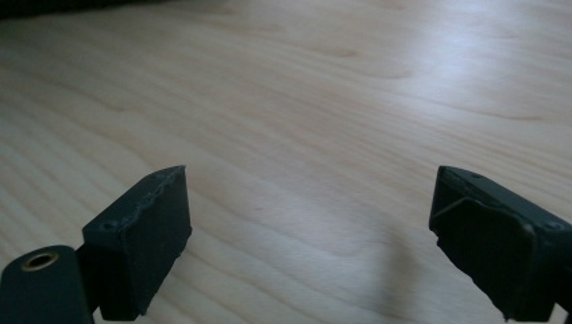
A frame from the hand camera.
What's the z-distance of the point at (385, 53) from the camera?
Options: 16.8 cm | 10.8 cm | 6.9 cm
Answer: 16.8 cm
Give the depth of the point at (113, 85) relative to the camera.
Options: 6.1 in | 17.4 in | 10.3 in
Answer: 6.1 in
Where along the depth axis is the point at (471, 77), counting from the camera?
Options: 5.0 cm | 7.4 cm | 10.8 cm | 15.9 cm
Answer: 15.9 cm
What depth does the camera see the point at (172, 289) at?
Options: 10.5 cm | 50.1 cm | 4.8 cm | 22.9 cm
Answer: 10.5 cm
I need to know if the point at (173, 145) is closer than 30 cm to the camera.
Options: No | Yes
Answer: Yes
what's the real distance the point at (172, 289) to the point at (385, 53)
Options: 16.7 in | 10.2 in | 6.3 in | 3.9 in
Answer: 6.3 in
